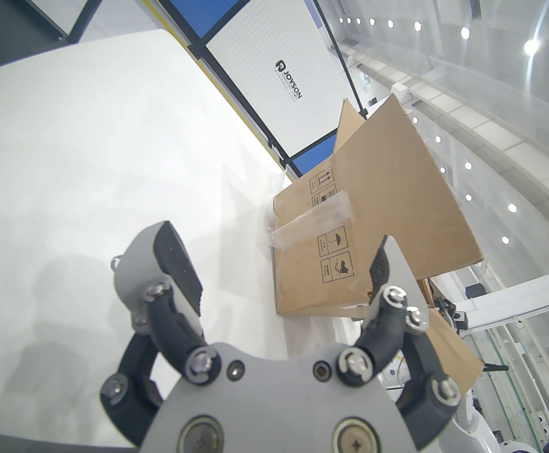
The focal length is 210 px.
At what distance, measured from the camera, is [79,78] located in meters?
0.203

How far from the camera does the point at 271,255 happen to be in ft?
1.293

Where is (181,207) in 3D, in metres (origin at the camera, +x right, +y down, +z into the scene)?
(-0.126, -0.025, 0.260)

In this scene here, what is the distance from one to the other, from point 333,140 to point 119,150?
262.5 centimetres

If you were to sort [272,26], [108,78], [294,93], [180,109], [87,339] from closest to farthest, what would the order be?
1. [87,339]
2. [108,78]
3. [180,109]
4. [272,26]
5. [294,93]

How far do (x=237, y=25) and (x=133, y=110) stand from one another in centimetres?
219.2

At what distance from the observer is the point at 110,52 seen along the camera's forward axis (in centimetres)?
25.1

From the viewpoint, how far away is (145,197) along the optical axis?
0.728ft

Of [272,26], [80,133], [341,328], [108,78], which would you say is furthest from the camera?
[272,26]

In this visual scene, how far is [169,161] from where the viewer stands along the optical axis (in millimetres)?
274

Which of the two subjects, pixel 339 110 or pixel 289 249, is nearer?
pixel 289 249

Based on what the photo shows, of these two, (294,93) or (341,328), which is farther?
(294,93)

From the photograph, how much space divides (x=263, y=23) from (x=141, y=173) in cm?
226.7

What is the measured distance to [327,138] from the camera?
2.490 m

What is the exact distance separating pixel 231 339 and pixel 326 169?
29.6 centimetres

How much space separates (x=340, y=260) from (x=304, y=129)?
245.6 centimetres

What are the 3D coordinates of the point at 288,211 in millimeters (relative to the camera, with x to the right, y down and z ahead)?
(18, -30, 402)

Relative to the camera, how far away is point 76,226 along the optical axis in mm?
157

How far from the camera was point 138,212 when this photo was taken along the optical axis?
0.208 metres

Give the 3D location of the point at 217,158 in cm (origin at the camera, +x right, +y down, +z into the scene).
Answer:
(-11.5, -12.6, 37.3)

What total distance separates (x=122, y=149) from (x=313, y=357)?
0.896ft

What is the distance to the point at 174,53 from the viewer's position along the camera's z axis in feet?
1.246
